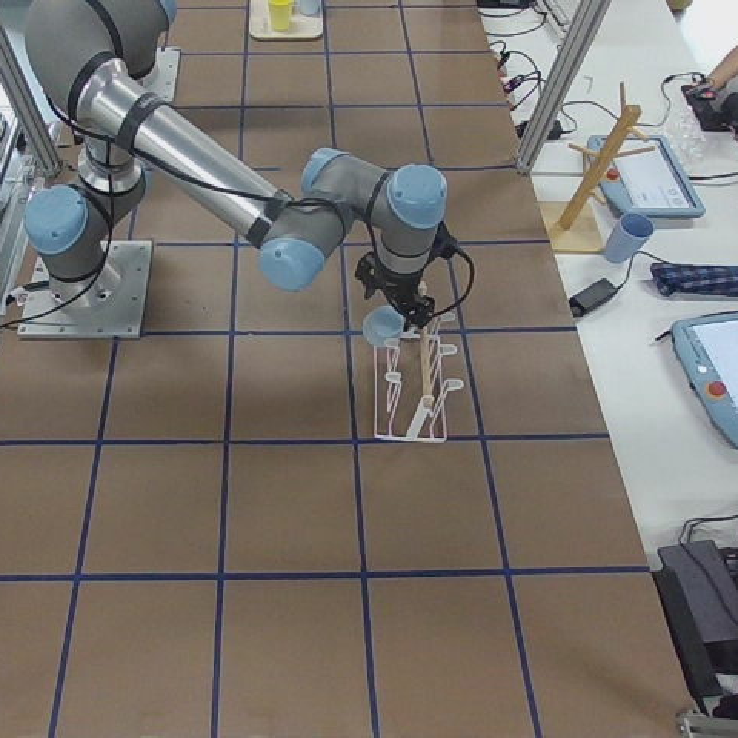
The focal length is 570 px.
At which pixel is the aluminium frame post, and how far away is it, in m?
(585, 29), 1.100 m
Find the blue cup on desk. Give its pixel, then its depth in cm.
(631, 231), 129.6 cm
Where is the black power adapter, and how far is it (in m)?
(605, 288), 1.303 m
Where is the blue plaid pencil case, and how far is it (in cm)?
(674, 280), 130.2 cm
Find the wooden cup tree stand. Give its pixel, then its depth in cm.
(581, 226), 140.0 cm
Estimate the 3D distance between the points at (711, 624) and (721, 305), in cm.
75.3
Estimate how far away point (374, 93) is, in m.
1.567
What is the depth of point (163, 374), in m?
1.134
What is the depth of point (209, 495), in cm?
101.1
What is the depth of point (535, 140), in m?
1.322
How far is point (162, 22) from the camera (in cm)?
77.1
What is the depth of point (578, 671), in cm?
87.0
